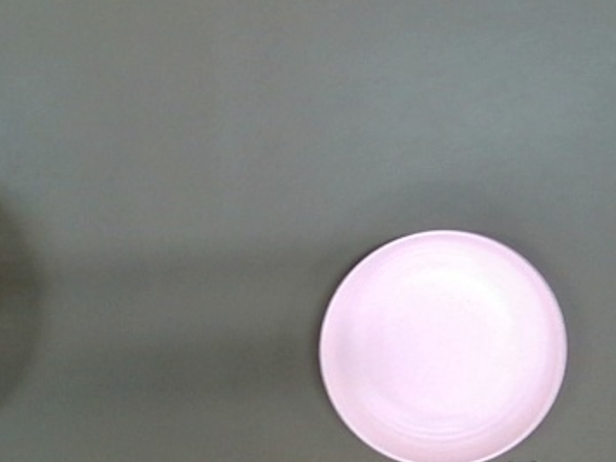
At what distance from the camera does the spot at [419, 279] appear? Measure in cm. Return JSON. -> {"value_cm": 54.8}
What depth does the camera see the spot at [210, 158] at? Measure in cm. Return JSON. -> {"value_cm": 56.4}
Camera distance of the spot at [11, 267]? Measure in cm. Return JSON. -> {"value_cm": 59.0}
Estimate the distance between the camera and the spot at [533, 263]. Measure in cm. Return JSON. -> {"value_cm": 54.5}
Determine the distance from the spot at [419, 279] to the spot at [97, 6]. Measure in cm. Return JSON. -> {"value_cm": 34.7}
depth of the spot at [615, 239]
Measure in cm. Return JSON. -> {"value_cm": 53.7}
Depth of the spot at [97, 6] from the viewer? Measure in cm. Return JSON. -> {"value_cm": 56.1}
